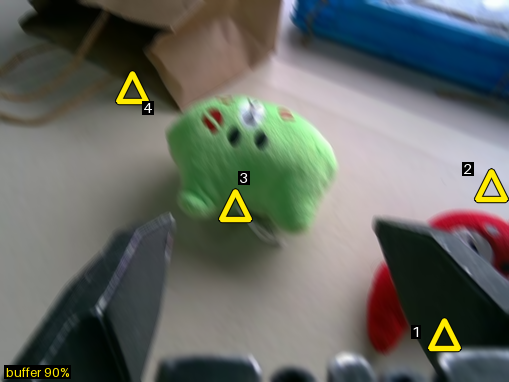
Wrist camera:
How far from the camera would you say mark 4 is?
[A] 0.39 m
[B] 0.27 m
B
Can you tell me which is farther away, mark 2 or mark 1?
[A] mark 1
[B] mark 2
B
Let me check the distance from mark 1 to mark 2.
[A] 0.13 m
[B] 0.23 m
B
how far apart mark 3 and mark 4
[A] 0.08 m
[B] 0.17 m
B
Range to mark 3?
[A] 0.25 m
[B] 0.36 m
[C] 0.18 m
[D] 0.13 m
C
